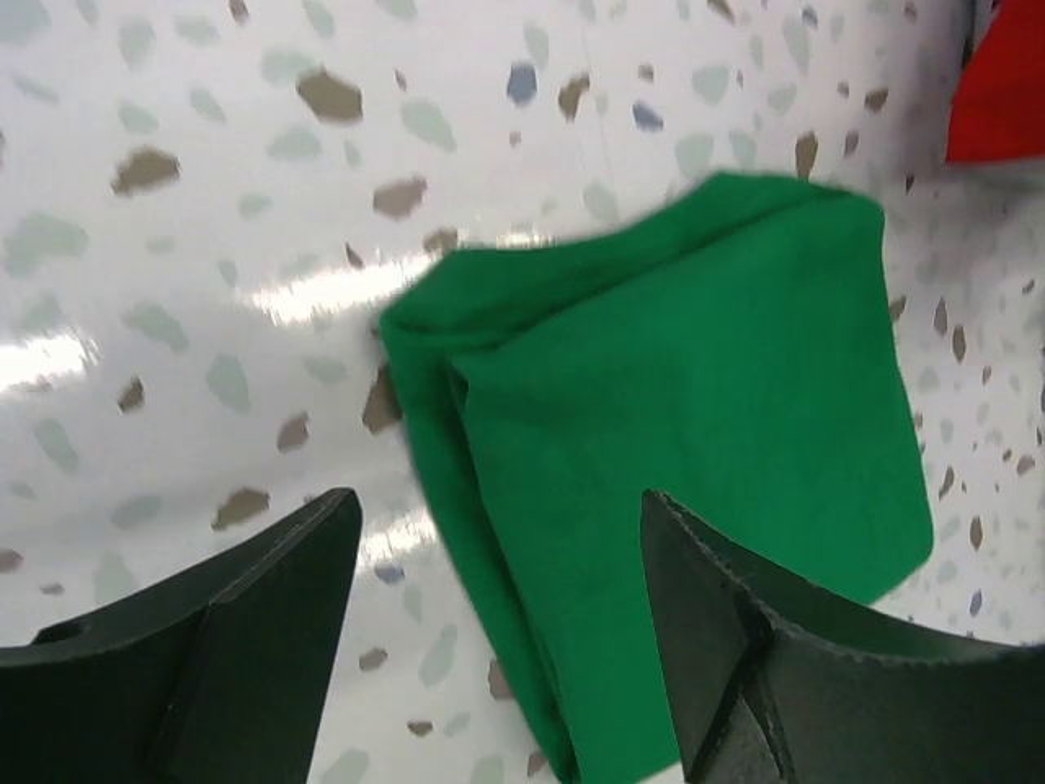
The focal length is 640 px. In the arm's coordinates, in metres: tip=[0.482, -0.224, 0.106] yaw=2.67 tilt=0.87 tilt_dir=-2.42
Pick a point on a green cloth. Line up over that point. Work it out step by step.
Green cloth: pixel (702, 351)
Going straight down, the gripper lands at: (404, 451)
Offset right in the picture ~ 0.112 m
Offset up in the picture ~ 0.037 m
Picture right, in the arm's axes = (cos(yaw), sin(yaw)) = (cos(2.67), sin(2.67)) = (-0.891, 0.454)
Picture up, in the arm's axes = (-sin(yaw), cos(yaw)) = (-0.454, -0.891)
Move = offset right * picture right + offset up * picture up = 0.112 * (-0.891, 0.454) + 0.037 * (-0.454, -0.891) = (-0.117, 0.018) m
Goal = tip + move = (0.482, -0.224) + (-0.117, 0.018) = (0.365, -0.206) m
Length of the move = sqrt((-0.117)**2 + 0.018**2) = 0.118 m
Lined up before moving (within 0.02 m)? 0.118 >= 0.02, so no
